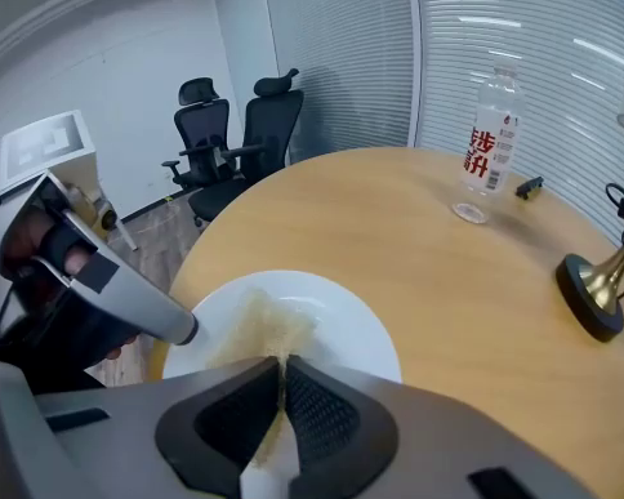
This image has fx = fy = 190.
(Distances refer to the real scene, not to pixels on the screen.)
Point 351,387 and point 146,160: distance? Approx. 298 centimetres
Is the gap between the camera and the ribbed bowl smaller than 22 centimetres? The camera can't see the ribbed bowl from here.
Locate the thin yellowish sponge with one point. 258,322
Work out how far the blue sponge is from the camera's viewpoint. I can't find the blue sponge in this picture.
